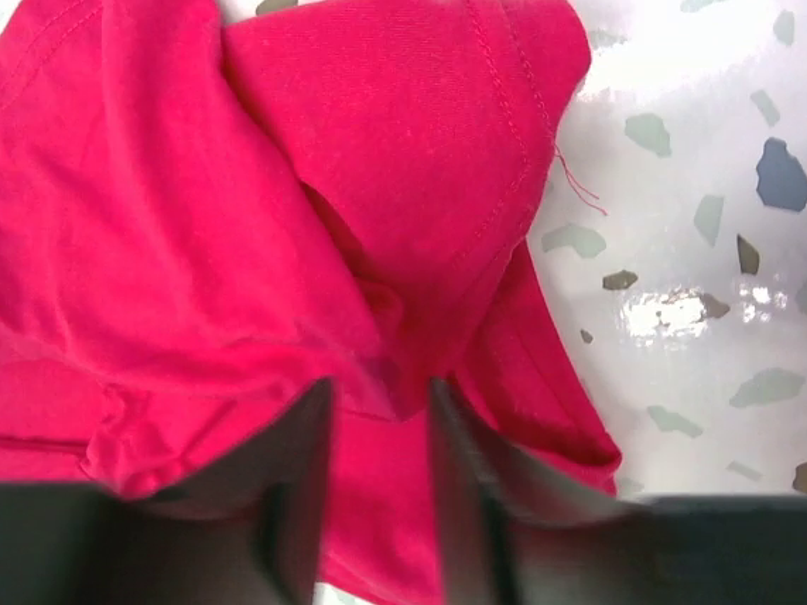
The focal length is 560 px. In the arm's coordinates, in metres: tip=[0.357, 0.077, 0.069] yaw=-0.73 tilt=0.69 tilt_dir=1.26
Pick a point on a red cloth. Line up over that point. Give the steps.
Red cloth: pixel (183, 221)
Spot straight below the gripper: (405, 363)
Error right in the picture ≈ -0.080 m
Error up in the picture ≈ 0.041 m
Picture right, in the arm's axes = (cos(yaw), sin(yaw)) = (cos(-0.73), sin(-0.73)) = (0.745, -0.667)
Picture up, in the arm's axes = (-sin(yaw), cos(yaw)) = (0.667, 0.745)
Move = error right · picture right + error up · picture up = -0.080 · (0.745, -0.667) + 0.041 · (0.667, 0.745) = (-0.032, 0.084) m
New position = tip + move = (0.357, 0.077) + (-0.032, 0.084) = (0.325, 0.161) m
Length of the move = √((-0.032)² + 0.084²) = 0.090 m
Lined up already (within 0.02 m)? 0.090 ≥ 0.02, so no
